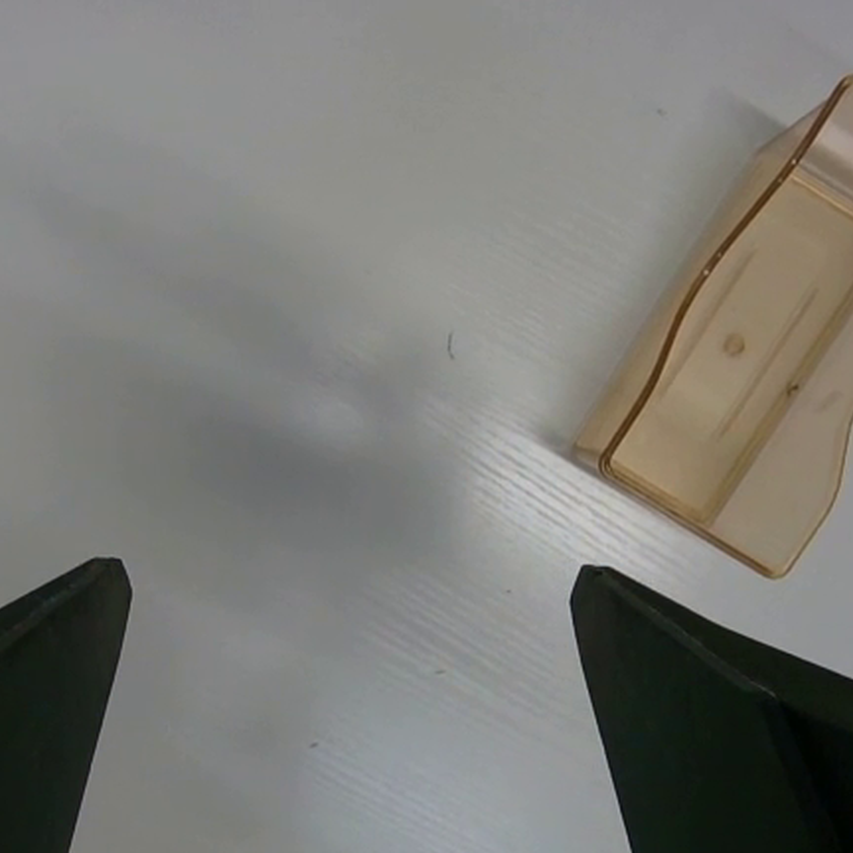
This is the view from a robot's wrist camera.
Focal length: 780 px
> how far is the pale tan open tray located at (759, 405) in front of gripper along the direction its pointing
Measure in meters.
0.157 m
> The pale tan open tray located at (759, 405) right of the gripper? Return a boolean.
true
